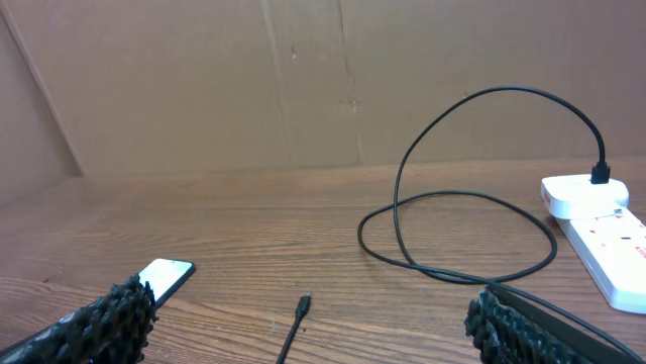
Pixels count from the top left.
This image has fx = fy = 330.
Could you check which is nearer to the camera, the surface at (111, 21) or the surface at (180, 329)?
the surface at (180, 329)
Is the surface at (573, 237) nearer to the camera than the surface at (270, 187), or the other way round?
the surface at (573, 237)
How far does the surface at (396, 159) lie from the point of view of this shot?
24.6 inches
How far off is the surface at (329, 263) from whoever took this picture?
15.7 inches
